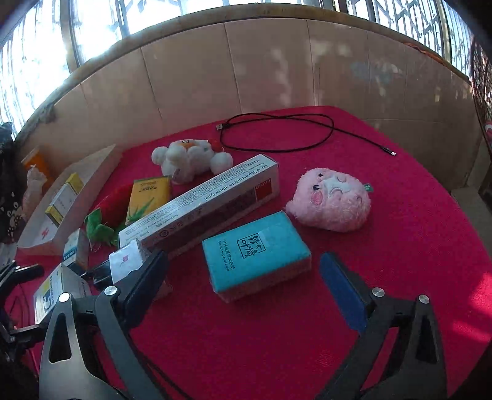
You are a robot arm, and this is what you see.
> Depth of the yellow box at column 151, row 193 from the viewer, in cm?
20.1 cm.
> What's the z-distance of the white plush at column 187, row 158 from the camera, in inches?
8.8 in.
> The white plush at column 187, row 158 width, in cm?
5.0 cm.
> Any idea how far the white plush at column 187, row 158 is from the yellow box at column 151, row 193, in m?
0.061 m.
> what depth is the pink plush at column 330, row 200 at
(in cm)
14.2 cm.
